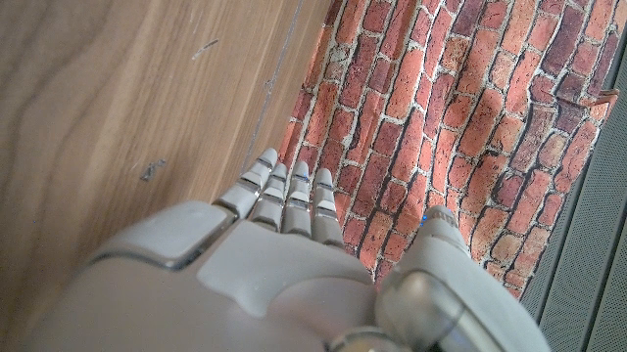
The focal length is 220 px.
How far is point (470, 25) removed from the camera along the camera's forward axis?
2.086 feet

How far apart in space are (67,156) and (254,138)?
0.918ft

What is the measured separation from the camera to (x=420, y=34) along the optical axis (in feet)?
1.972

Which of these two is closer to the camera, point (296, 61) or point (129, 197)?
point (129, 197)

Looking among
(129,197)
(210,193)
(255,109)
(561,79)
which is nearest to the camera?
(129,197)

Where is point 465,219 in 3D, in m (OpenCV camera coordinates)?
(0.466, 0.104, 0.684)

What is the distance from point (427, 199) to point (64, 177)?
691 millimetres

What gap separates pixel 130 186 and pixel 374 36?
669 millimetres

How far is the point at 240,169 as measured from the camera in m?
0.371

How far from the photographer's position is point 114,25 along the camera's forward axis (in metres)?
0.113

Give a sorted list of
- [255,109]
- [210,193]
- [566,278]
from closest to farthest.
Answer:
[210,193]
[255,109]
[566,278]

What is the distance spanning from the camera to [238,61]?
0.245m

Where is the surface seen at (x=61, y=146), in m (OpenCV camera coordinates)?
(-0.126, -0.017, 0.107)

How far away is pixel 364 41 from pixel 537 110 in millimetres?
505

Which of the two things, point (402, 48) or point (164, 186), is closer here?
point (164, 186)

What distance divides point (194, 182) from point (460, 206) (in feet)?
2.425

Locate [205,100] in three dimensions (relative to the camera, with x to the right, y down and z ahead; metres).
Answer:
(-0.108, -0.074, 0.209)

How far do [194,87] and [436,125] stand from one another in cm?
66.7

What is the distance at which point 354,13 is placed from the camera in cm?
62.8

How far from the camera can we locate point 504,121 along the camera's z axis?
0.607 m

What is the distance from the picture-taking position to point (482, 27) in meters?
0.628

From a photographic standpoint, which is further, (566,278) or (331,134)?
(566,278)

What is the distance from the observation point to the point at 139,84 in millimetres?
138
